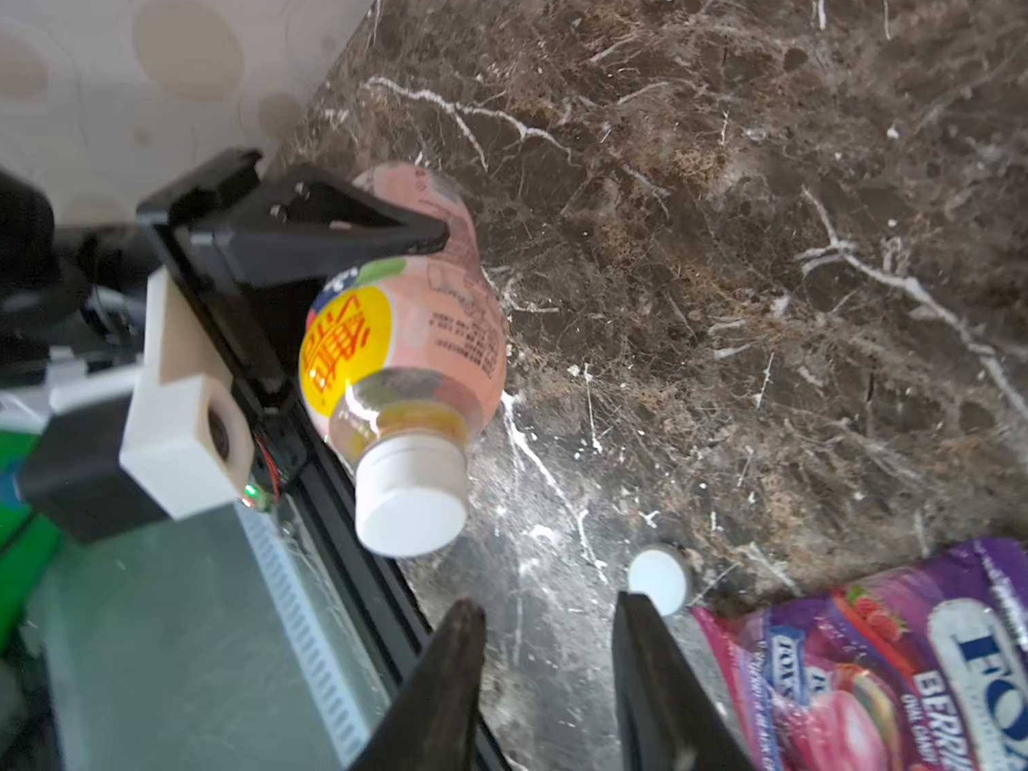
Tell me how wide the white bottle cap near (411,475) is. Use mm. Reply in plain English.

It measures about 30 millimeters.

